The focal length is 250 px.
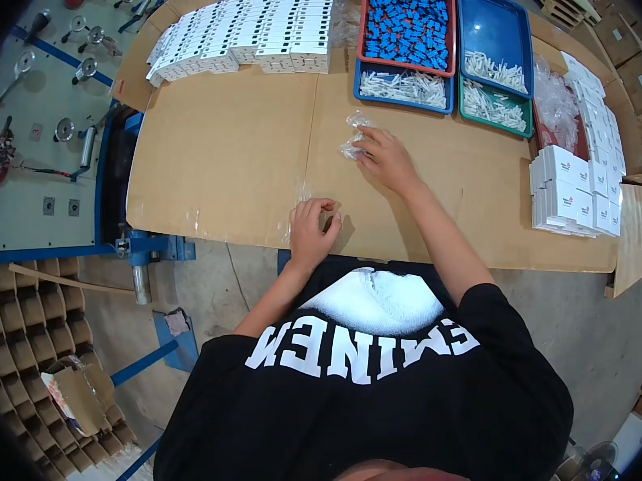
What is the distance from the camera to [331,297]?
361 mm

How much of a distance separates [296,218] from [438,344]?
0.36 m

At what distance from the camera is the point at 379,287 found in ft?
1.27

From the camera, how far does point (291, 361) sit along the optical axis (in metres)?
0.26

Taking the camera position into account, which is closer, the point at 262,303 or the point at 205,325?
the point at 262,303

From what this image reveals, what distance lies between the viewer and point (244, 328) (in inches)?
16.98

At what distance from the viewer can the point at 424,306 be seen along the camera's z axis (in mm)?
375

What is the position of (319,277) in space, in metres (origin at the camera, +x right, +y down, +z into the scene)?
(-0.003, 0.075, 0.498)

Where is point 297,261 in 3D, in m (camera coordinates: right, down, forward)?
(-0.046, 0.041, 0.483)

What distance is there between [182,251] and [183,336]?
1.912ft

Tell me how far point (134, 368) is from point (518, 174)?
1974 millimetres

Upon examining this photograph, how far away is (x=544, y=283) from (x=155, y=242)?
7.567 ft

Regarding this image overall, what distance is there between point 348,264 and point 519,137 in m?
0.58

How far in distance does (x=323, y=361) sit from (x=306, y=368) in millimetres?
27

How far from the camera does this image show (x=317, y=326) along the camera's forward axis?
0.31 m

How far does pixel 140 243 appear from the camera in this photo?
108.4cm

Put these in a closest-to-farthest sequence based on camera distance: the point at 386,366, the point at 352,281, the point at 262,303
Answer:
the point at 386,366, the point at 352,281, the point at 262,303

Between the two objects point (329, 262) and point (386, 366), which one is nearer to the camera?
point (386, 366)

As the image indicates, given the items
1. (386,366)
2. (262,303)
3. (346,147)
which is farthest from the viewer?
(346,147)

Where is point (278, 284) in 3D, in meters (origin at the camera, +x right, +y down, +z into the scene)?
(-0.083, 0.088, 0.475)

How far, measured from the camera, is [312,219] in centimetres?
47.3

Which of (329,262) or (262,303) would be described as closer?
(262,303)

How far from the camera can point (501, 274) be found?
1109 mm
